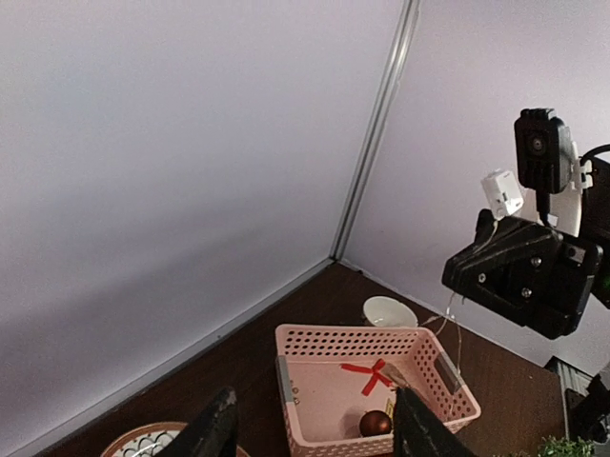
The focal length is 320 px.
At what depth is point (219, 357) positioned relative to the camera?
1.619ft

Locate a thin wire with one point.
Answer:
(458,333)

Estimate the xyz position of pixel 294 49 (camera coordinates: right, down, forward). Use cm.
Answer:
(-2.9, -28.8, 43.3)

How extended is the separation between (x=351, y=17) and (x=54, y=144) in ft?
1.755

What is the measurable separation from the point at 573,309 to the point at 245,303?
564mm

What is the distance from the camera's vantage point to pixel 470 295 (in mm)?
165

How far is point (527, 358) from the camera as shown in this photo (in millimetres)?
727

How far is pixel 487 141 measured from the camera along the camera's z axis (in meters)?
0.653

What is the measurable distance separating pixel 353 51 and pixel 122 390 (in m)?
0.728

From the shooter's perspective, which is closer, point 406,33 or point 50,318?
point 50,318

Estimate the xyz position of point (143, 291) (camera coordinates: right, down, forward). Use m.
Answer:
(-0.225, 0.070, 0.380)

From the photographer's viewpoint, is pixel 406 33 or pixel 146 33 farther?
pixel 406 33

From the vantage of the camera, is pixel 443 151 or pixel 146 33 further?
pixel 443 151

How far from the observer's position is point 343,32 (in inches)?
20.13

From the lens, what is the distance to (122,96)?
0.254m

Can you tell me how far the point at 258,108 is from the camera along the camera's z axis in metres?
0.429

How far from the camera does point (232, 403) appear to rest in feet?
0.283

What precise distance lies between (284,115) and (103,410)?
530 millimetres
